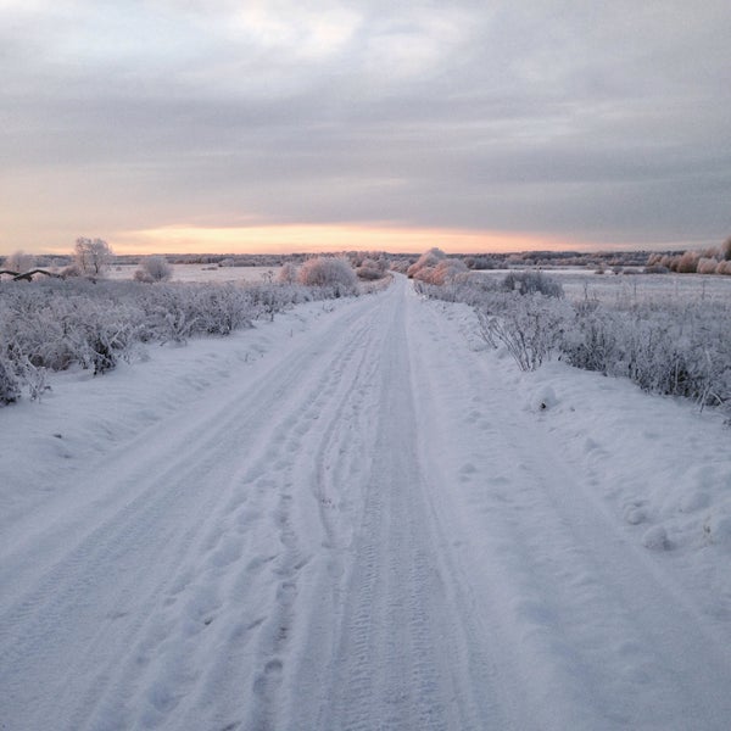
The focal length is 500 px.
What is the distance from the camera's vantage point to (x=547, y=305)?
13.0 metres

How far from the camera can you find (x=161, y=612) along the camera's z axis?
303 centimetres

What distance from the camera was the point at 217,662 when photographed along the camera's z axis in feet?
8.64

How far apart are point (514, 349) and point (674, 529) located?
20.7ft

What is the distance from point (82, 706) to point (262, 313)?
54.1 feet

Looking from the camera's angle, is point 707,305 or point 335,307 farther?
point 335,307

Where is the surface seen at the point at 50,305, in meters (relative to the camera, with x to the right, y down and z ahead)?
(-8.22, -1.57, 13.11)

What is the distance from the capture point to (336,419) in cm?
676

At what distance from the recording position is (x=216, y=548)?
12.1 ft

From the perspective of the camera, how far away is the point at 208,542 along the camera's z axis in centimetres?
377

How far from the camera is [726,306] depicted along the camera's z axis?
13.6 meters

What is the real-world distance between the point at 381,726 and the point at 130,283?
25768 millimetres

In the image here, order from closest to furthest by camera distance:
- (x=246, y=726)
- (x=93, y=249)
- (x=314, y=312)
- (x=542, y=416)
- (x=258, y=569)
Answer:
(x=246, y=726) < (x=258, y=569) < (x=542, y=416) < (x=314, y=312) < (x=93, y=249)

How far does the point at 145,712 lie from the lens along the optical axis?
2.34 metres

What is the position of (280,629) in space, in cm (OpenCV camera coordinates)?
(-49, 152, 289)

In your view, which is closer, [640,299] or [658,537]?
[658,537]

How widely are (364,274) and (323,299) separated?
42.4m

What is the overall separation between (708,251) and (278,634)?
4748 centimetres

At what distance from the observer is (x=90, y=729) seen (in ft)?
7.38

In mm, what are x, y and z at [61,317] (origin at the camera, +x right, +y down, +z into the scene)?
(-6650, -1053, 10992)

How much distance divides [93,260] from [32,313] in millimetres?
52205

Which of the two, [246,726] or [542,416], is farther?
[542,416]

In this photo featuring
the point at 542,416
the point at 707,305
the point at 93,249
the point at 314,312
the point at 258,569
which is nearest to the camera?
the point at 258,569
